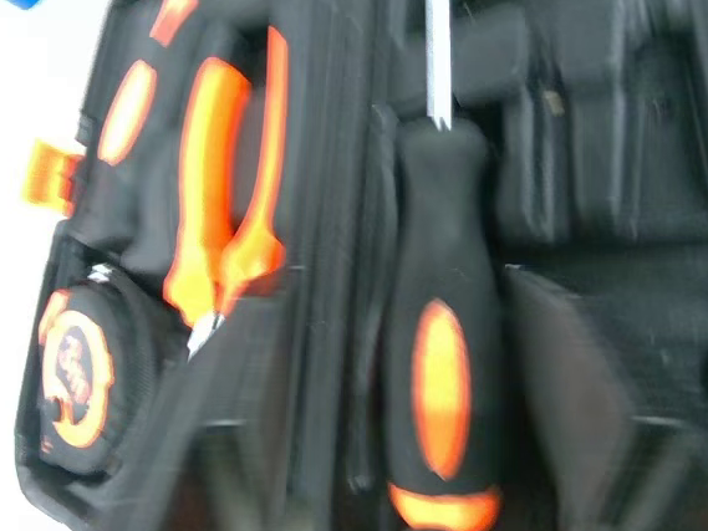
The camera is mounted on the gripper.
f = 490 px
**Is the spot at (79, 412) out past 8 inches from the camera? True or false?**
false

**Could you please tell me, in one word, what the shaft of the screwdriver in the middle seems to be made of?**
Metal

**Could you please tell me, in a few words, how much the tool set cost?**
The photo can't show that.

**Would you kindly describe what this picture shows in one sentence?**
A slightly blurry close-up of an open black tool case holding orange-and-black hand tools, including a screwdriver, a pair of pliers and what looks like a tape measure, with the gripper's dark fingers at the bottom.

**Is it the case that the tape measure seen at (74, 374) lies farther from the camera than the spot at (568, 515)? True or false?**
true

